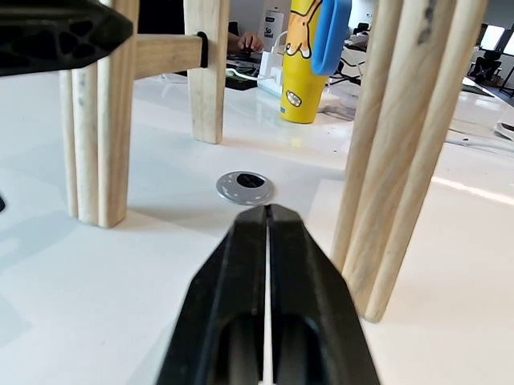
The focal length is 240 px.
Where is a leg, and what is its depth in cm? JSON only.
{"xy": [206, 15], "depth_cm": 23.7}
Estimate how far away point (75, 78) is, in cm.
13.8
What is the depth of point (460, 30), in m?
0.086
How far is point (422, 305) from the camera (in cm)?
16.0
